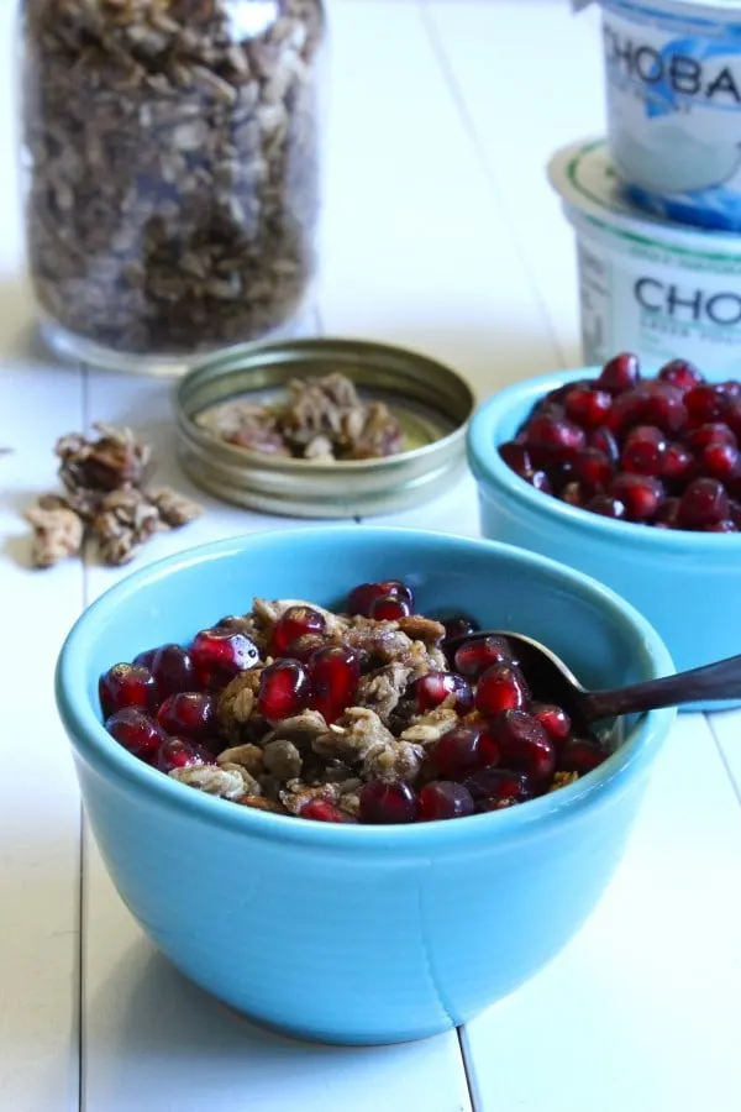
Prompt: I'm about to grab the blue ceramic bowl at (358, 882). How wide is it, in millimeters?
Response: 107 millimeters or so.

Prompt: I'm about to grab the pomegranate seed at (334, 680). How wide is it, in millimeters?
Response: 10 millimeters or so.

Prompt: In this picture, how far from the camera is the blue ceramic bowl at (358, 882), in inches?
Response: Roughly 18.3 inches.

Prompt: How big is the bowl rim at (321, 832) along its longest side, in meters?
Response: Maybe 0.117 meters.

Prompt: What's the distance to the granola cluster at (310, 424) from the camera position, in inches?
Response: I'd say 29.4 inches.

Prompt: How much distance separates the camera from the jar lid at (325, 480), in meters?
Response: I'd say 0.712 meters.

